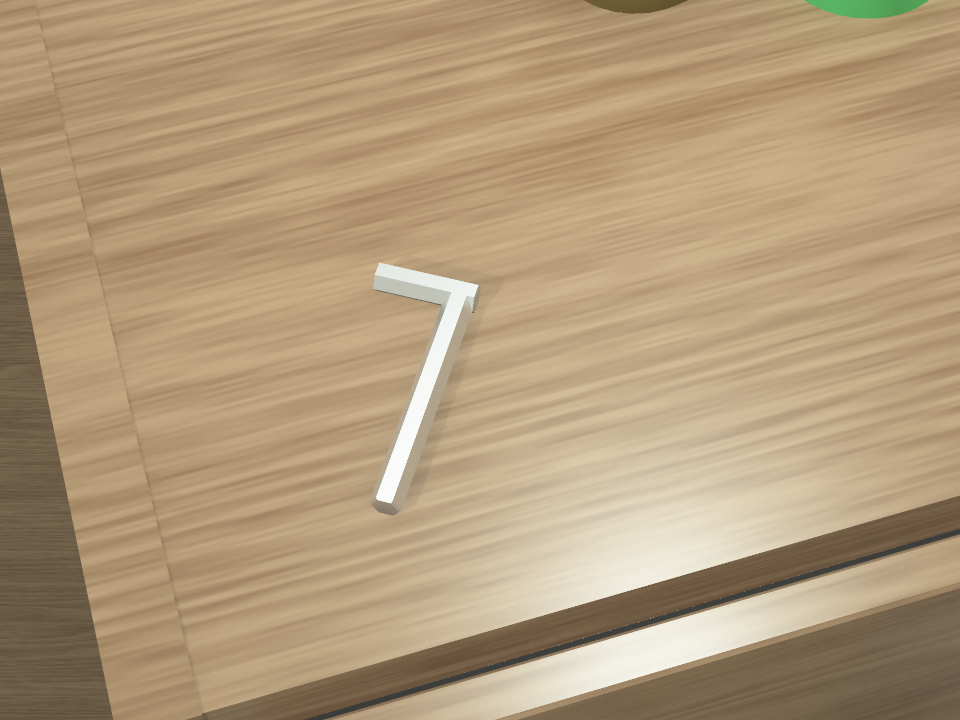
Question: From the viewpoint of this shot, is the hex key @ [426, 377] under 7.4 inches away? Answer in JSON.
Answer: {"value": false}

Question: Taking depth into account, what's the distance between the spot at [1, 615] and the hex key @ [426, 377] (inches)? Answer in JSON.
Answer: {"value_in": 51.5}

Question: Estimate the distance between the camera and the spot at [64, 506]. Answer in inches. Answer in JSON.
Answer: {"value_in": 65.5}

Question: what is distance of the spot at [319, 249] to the camera
Answer in inches. Answer in JSON.
Answer: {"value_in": 16.2}

Question: what's the real distance the spot at [411, 582] to the spot at [319, 249]
Answer in inches. Answer in JSON.
Answer: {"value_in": 3.5}

Question: i need the depth for the spot at [814, 55]
Answer in inches. Answer in JSON.
Answer: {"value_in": 17.5}

